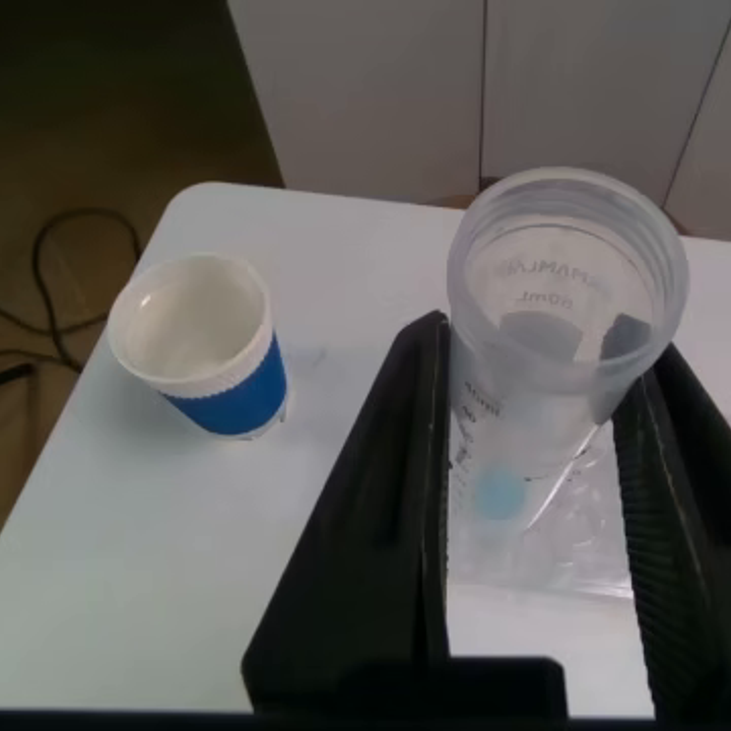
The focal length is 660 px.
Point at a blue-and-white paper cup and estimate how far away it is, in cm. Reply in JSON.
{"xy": [187, 334], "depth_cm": 32.6}
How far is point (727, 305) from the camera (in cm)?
43.3
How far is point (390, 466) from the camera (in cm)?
8.9
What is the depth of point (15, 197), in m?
1.523
